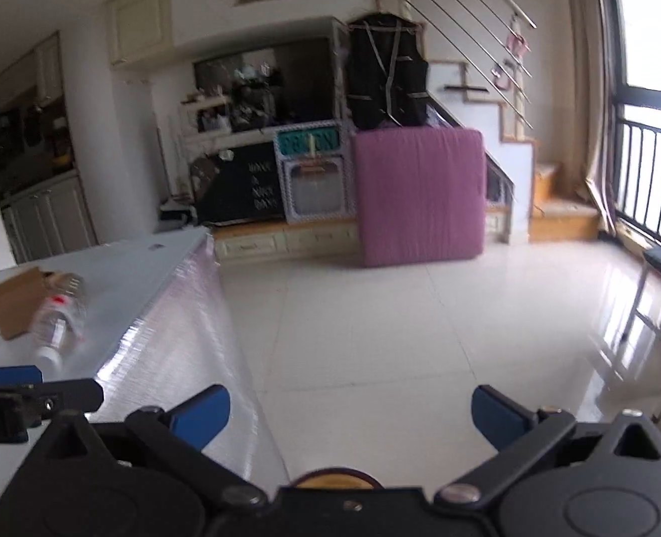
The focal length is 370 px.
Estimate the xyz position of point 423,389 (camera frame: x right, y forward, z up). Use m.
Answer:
(0.335, 1.269, -0.438)

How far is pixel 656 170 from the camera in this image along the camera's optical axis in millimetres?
1681

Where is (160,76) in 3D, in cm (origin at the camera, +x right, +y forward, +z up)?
(-128.9, 232.2, 145.6)

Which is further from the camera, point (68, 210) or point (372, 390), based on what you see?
point (68, 210)

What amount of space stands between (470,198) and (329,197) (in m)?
0.83

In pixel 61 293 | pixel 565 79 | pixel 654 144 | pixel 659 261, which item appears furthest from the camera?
pixel 565 79

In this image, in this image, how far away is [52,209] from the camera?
2.28 meters

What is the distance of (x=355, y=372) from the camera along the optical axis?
141.3 centimetres

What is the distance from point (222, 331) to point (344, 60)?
1.74 metres

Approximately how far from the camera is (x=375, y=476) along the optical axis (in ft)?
3.19

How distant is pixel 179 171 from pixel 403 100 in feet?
5.69

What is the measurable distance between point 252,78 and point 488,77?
1.41 meters

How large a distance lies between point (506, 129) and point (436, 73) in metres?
0.56

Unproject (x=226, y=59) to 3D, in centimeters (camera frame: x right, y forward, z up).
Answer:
(-74.7, 224.9, 147.3)

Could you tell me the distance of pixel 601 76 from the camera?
6.081 ft

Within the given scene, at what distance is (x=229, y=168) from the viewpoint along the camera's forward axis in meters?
2.26

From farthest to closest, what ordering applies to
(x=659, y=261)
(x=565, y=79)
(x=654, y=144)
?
1. (x=565, y=79)
2. (x=654, y=144)
3. (x=659, y=261)

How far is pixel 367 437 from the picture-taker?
1114 millimetres

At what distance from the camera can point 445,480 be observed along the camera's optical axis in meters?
0.92

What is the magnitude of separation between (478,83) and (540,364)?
5.224ft

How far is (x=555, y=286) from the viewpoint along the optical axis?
177.1cm

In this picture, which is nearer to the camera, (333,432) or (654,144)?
(333,432)

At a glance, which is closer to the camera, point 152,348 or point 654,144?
point 152,348
